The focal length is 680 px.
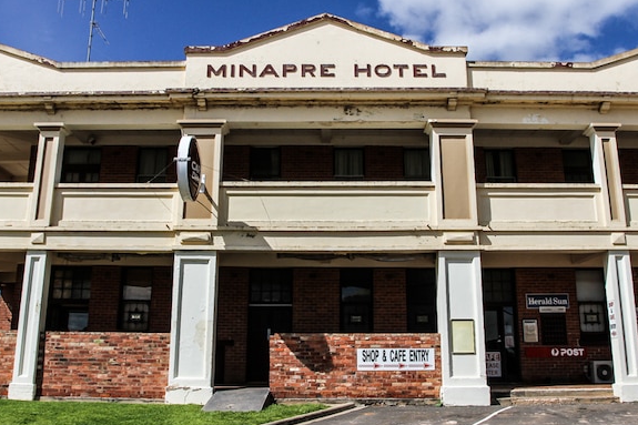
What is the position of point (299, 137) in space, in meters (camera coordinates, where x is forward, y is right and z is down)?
(18.23, -0.54, -2.02)

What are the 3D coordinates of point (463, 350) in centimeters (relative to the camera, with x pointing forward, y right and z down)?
(1546, 325, 309)

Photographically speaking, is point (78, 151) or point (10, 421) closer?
point (10, 421)

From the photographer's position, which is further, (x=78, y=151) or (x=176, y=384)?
(x=78, y=151)

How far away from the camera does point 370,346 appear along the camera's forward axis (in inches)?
608

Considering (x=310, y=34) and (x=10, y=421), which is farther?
(x=310, y=34)

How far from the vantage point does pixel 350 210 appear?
16.5 m

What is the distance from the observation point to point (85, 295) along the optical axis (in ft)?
61.9

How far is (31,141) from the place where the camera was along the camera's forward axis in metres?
18.6

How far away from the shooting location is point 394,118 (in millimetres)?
16769

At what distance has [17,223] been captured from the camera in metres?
16.5

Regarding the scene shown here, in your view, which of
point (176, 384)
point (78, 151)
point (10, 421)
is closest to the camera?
point (10, 421)

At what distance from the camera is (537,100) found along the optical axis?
16.8 meters

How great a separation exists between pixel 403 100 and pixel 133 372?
9.00m

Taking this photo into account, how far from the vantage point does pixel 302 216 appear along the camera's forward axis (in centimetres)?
1640

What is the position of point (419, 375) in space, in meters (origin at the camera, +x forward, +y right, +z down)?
(15.44, 2.27, 3.65)

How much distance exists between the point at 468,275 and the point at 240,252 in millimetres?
5421

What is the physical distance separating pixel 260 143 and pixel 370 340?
20.3ft

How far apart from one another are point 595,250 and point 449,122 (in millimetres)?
4587

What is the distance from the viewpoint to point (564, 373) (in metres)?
18.1

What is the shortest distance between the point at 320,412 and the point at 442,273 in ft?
14.0

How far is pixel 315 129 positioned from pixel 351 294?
456 centimetres

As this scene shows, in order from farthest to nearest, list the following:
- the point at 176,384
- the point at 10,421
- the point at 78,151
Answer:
the point at 78,151 > the point at 176,384 > the point at 10,421
